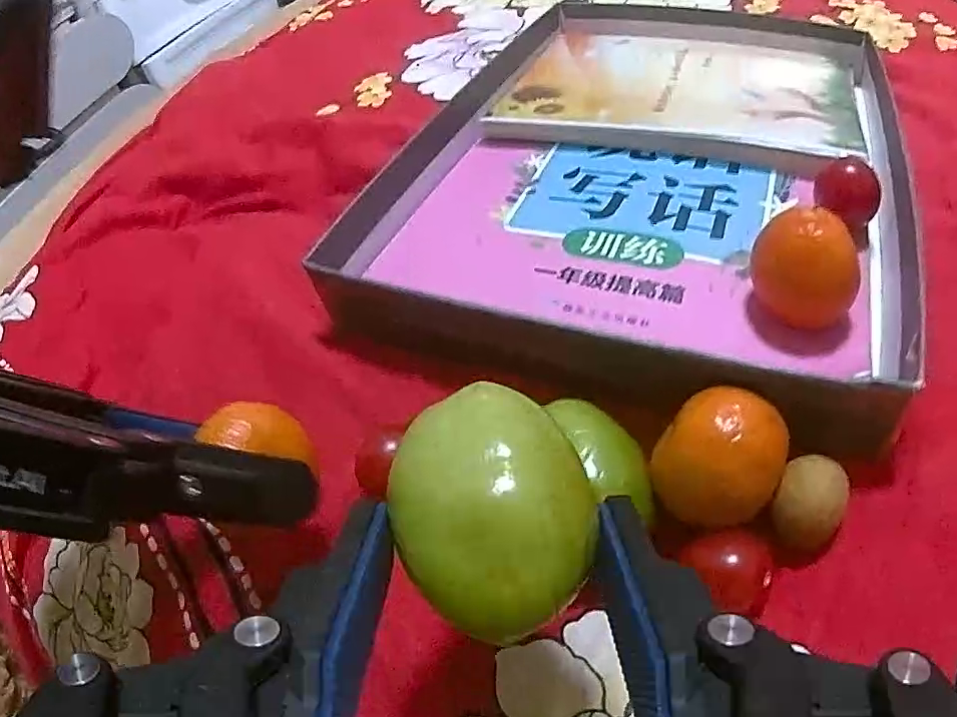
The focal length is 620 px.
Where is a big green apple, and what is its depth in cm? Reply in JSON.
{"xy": [489, 496], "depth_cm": 10.1}
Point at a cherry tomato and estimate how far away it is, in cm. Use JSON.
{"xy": [734, 564], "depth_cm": 15.1}
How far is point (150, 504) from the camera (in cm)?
11.1
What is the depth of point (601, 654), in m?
0.155
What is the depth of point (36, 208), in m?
0.499
